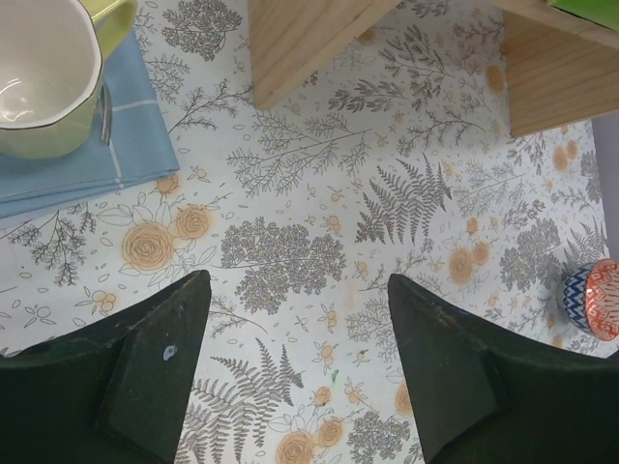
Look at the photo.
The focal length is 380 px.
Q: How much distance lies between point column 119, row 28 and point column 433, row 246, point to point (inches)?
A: 14.9 in
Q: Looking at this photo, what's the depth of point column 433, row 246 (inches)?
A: 17.9 in
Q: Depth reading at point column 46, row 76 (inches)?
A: 9.9 in
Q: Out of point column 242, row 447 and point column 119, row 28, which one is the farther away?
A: point column 242, row 447
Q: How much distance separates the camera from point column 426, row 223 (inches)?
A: 17.7 in
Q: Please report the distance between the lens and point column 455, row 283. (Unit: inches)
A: 18.5 in
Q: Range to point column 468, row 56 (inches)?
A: 19.5 in
